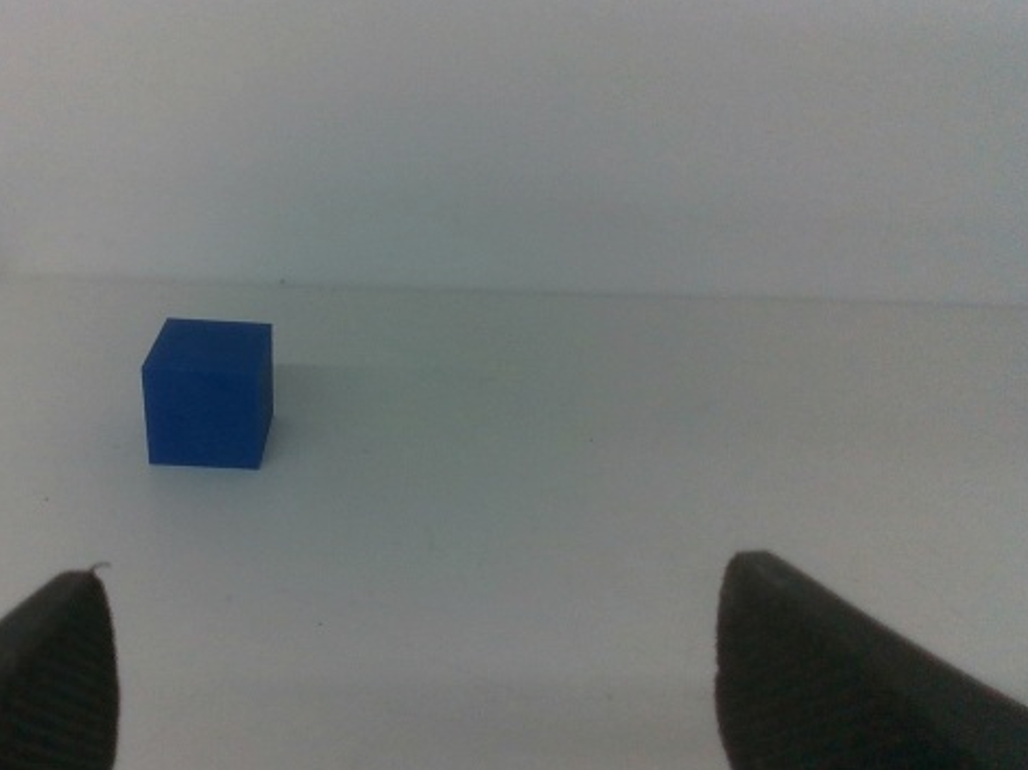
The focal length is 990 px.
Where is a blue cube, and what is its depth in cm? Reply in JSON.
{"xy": [204, 372], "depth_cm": 43.0}
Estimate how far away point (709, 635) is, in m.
0.371
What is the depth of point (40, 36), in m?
0.560
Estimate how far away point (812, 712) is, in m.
0.095
